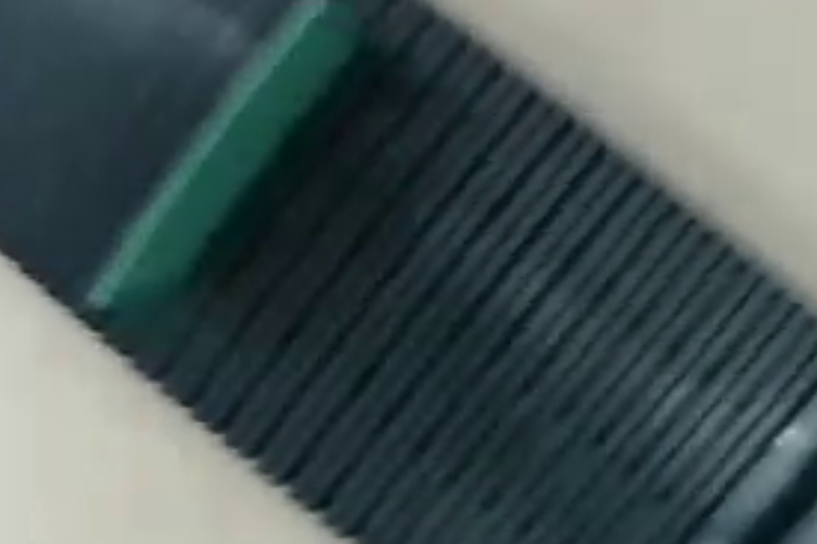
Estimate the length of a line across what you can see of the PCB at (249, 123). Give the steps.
Real size ≈ 12.8 cm
Endpoints: (108, 311), (343, 0)
Size in the image = √((343 - 108)² + (311 - 0)²) = 390 px
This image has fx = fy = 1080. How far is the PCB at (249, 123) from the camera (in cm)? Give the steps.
Depth = focal length × real size / size in the image = 1080 × 12.8 / 390 = 35.4 cm
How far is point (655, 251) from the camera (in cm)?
37.0
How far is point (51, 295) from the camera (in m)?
0.39
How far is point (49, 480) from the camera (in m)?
0.41
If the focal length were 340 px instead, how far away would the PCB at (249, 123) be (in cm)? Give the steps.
Depth = focal length × real size / size in the image = 340 × 12.8 / 390 = 11.2 cm
